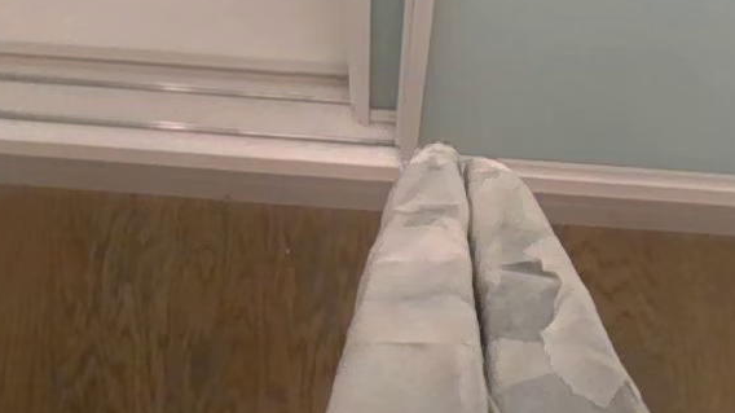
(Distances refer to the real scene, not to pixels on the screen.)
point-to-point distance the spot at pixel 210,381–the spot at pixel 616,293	40.2 cm
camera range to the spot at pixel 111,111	77.7 cm
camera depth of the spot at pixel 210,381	73.3 cm
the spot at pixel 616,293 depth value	81.6 cm
